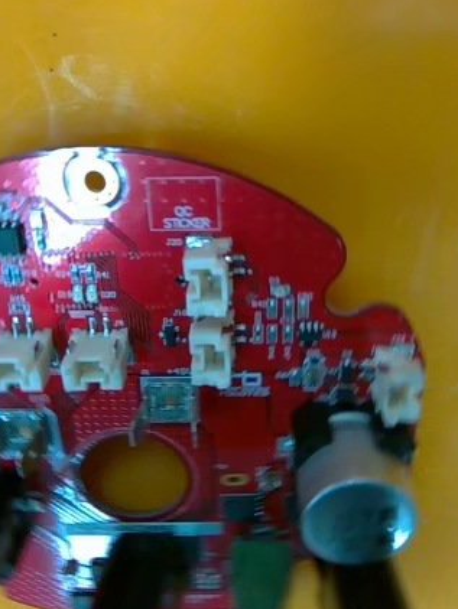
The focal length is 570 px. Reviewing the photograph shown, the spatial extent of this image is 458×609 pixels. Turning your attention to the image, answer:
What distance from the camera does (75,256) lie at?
7.6 cm

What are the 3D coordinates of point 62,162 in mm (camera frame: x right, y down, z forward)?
(-21, -18, 71)

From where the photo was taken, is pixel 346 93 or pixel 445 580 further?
pixel 445 580

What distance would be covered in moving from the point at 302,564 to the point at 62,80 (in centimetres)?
9.5

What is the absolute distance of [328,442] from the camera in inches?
3.22

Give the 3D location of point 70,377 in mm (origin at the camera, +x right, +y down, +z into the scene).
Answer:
(-21, 10, 77)

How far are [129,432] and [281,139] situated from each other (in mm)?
50

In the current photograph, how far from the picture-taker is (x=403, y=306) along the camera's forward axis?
9.3cm

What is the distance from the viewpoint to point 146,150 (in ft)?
0.234

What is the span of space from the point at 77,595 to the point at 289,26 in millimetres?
101

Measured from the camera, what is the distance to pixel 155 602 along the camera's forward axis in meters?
0.087

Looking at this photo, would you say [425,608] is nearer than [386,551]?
No

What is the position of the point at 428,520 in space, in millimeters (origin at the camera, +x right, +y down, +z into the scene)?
(37, 40, 105)

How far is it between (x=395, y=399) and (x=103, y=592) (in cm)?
5.3

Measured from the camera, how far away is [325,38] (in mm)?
80

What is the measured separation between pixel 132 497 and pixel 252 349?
0.034 m

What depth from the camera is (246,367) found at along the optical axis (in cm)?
8.4

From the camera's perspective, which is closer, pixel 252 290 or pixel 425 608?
pixel 252 290

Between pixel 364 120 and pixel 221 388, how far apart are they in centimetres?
4.6

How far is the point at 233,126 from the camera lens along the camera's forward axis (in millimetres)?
85

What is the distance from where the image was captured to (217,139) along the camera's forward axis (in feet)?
0.280
